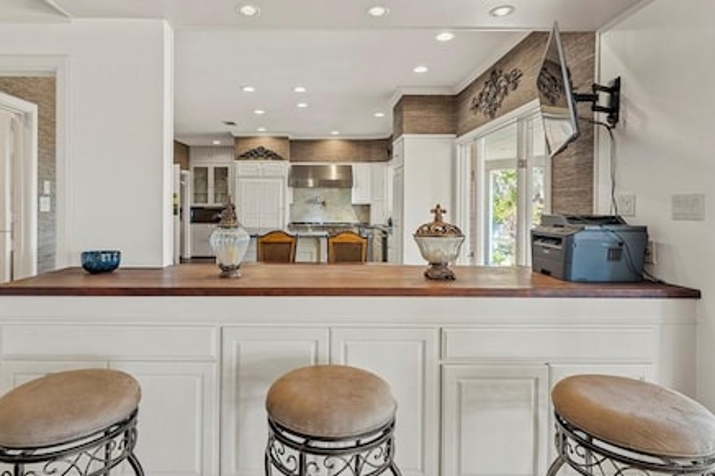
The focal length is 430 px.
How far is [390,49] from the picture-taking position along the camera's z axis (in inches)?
138

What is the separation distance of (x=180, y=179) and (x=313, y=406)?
7.40 m

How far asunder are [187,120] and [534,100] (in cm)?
490

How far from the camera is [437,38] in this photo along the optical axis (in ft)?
10.6

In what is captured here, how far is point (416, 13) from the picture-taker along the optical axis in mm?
2150

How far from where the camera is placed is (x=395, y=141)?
5.39 metres

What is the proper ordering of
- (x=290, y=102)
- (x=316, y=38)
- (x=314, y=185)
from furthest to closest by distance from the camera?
1. (x=314, y=185)
2. (x=290, y=102)
3. (x=316, y=38)

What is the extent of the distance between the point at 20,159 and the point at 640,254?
4.10 metres

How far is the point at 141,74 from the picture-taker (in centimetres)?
220

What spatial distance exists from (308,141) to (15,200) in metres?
5.15

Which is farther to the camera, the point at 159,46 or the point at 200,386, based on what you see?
the point at 159,46

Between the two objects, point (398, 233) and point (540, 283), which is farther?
point (398, 233)

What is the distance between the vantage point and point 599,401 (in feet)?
4.75

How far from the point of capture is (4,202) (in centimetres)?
317

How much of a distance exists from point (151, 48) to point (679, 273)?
280 centimetres

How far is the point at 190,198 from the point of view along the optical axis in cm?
832

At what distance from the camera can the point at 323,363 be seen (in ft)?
6.00

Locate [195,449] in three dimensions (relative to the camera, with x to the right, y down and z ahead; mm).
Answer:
(-684, 871, 1818)

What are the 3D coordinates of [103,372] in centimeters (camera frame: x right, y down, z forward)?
(-93, 48, 154)

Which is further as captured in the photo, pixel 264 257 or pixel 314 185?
pixel 314 185

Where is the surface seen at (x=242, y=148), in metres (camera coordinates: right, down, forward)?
(-2.06, -1.61, 7.40)

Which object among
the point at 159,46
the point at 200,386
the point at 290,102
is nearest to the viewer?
the point at 200,386

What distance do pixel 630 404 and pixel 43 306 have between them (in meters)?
2.16
